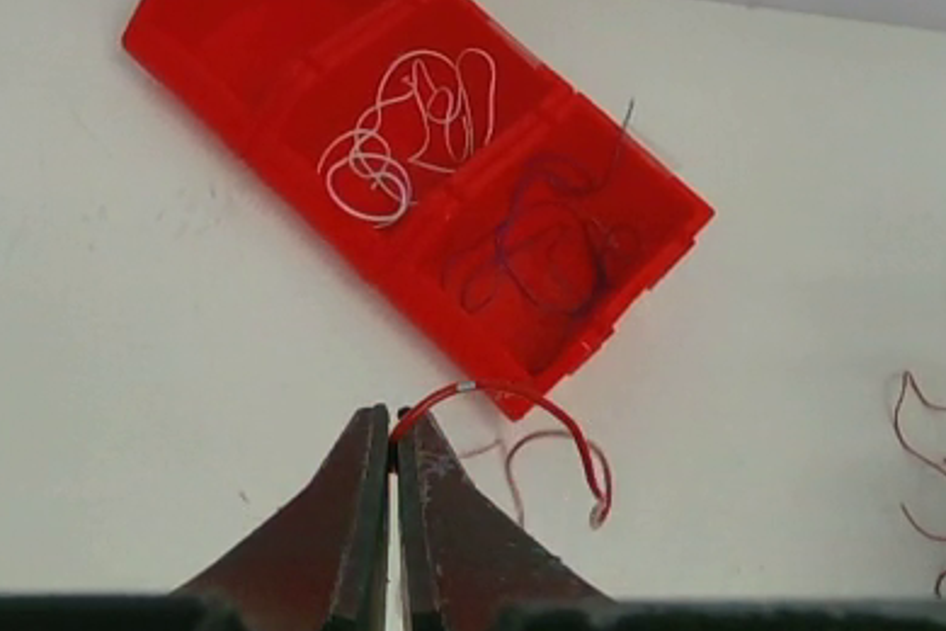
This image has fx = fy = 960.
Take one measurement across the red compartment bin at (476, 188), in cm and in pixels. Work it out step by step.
Real size ≈ 18.2 cm
Edges: (313, 225), (499, 30)
Size in the image = √((499 − 313)² + (225 − 30)²) = 269 px
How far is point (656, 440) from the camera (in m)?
0.609
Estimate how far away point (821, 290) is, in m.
0.684
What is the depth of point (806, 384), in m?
0.647
